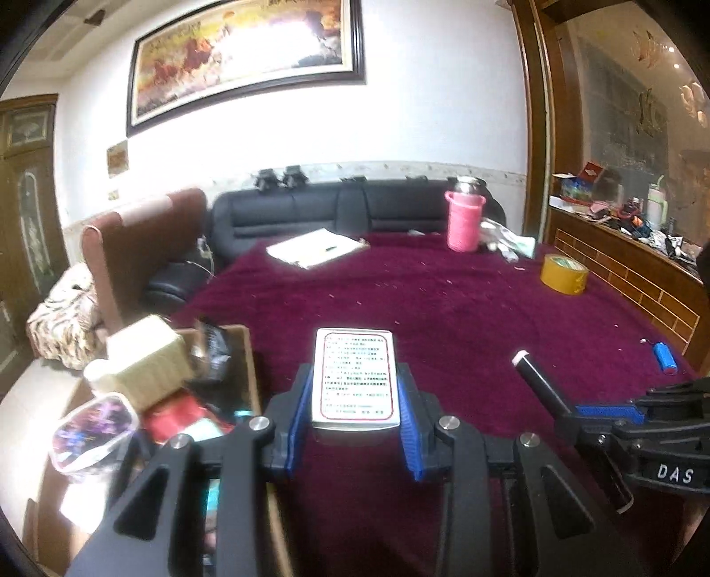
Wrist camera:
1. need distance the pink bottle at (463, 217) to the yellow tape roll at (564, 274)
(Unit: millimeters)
I'd say 270 mm.
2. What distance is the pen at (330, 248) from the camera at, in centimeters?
Maybe 63.8 cm.
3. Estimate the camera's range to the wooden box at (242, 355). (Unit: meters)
That's 0.246 m.
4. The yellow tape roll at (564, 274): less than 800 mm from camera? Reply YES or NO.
YES
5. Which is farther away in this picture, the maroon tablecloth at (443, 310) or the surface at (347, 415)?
The maroon tablecloth at (443, 310) sits farther back.
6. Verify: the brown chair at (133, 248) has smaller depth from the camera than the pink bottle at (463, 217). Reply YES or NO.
NO
